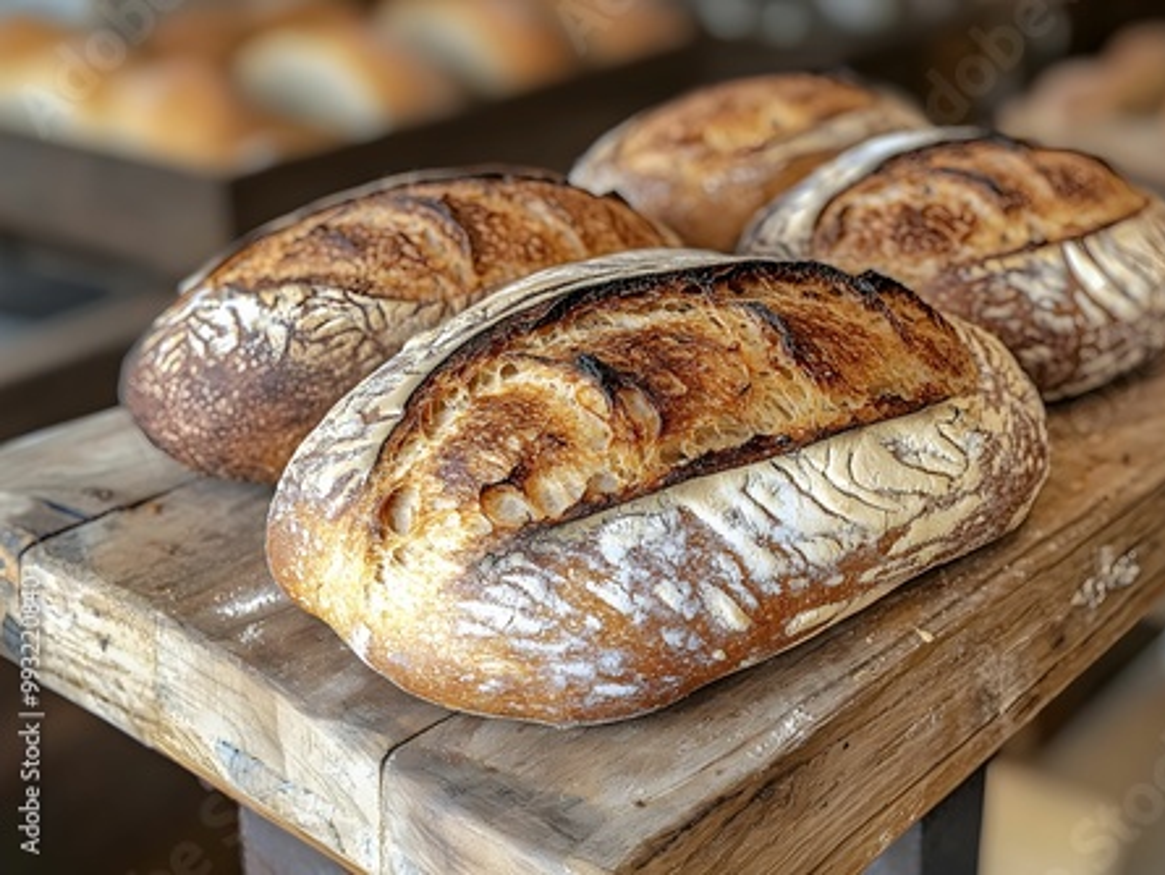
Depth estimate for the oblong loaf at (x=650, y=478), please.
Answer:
~717 mm
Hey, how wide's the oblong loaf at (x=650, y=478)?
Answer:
~134 mm
